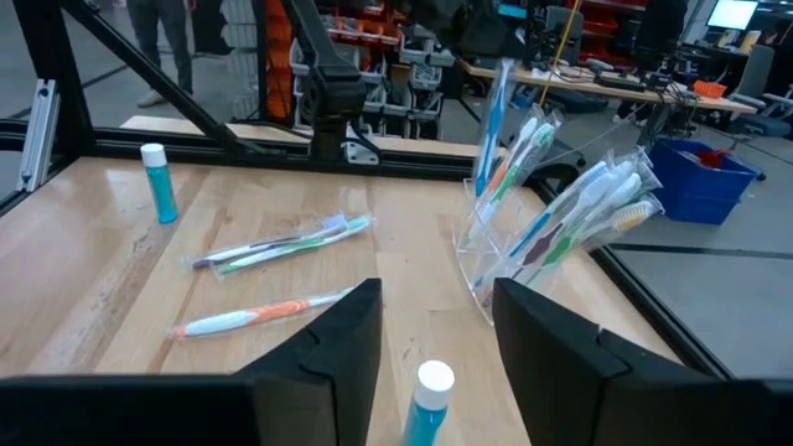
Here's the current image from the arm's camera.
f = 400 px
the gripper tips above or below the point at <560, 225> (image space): below
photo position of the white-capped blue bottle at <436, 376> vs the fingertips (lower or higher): lower
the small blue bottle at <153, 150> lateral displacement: left 11.1 inches
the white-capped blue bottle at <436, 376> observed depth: 9.5 inches
